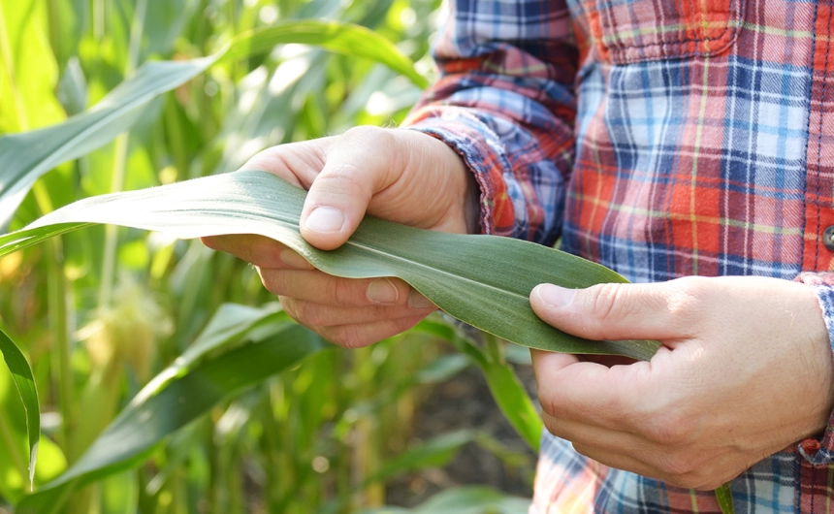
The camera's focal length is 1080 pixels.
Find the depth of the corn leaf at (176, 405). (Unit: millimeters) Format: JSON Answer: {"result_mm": 762}
